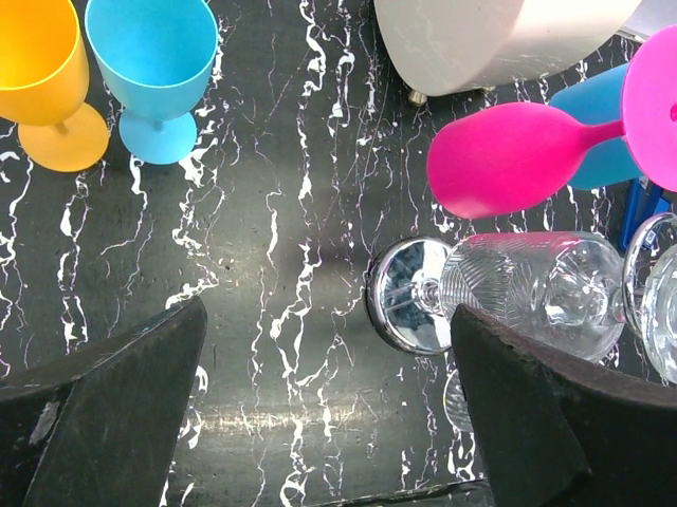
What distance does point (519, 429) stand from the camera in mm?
94

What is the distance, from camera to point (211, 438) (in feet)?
1.329

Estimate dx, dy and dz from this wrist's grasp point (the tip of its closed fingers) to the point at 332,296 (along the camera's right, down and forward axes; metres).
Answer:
(0.004, 0.026, 0.321)

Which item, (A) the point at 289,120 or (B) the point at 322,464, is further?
(A) the point at 289,120

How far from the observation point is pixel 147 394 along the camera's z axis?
10.4cm

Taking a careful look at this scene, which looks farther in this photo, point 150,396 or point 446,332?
point 446,332

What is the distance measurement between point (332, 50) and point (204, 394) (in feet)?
1.403

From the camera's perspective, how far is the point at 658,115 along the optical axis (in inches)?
7.35

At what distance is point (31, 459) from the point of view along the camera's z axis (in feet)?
0.212

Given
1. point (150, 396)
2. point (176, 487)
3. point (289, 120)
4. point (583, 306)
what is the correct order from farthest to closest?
1. point (289, 120)
2. point (176, 487)
3. point (583, 306)
4. point (150, 396)

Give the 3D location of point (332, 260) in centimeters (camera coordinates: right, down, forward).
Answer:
(0.2, 0.5, 47.6)

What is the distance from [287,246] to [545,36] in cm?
32.6

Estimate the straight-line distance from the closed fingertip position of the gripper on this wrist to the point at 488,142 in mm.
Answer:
198

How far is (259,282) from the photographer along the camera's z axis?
44.3cm

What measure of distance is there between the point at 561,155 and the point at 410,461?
377 millimetres

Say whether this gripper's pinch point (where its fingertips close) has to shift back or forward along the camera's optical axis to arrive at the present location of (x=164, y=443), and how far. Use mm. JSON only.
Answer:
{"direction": "back", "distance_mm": 35}

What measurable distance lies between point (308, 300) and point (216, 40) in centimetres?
27.0

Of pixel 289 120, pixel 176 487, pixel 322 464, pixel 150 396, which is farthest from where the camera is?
pixel 289 120

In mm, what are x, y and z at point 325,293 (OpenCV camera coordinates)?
(-6, 41, 468)

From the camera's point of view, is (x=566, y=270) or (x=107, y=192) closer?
(x=566, y=270)

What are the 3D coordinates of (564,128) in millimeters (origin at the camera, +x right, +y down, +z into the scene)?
(143, -79, 252)

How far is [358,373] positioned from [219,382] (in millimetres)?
152

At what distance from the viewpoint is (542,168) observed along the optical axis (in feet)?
0.863

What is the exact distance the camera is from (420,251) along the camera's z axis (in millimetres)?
495

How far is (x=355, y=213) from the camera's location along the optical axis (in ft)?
1.622

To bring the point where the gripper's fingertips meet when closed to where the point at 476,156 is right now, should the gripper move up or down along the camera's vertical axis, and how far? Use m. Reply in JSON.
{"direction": "up", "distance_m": 0.089}

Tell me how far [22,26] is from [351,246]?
34.4 cm
